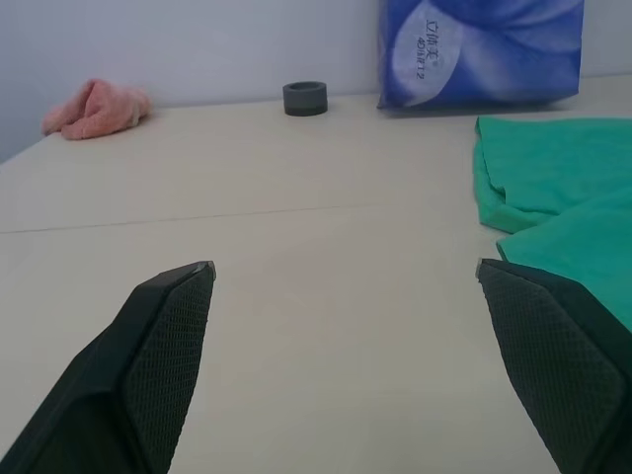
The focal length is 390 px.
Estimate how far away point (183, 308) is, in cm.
8.1
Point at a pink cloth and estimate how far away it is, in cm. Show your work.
Pixel: (96, 107)
Endpoints: (42, 121), (146, 95)
Apparent span = √((146 - 42)² + (121 - 95)²) = 107 px
Actual span ≈ 15.5 cm
Distance from the camera = focal length · actual span / apparent span = 390 · 15.5 / 107 = 56.5 cm
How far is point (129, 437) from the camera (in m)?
0.060
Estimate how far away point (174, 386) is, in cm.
7.4
